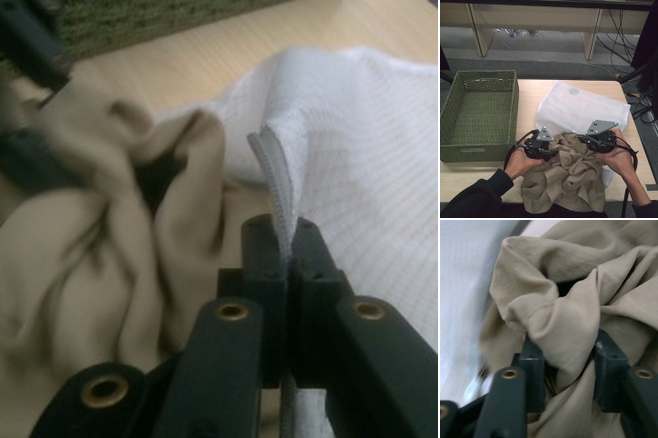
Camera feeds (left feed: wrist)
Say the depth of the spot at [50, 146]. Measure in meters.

0.179 meters

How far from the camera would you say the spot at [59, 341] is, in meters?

0.161 meters

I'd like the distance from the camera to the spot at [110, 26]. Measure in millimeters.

290 millimeters

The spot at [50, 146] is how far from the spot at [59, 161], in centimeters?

0.7 centimeters

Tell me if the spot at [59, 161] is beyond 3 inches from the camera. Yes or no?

yes

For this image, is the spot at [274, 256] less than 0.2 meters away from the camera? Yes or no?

yes

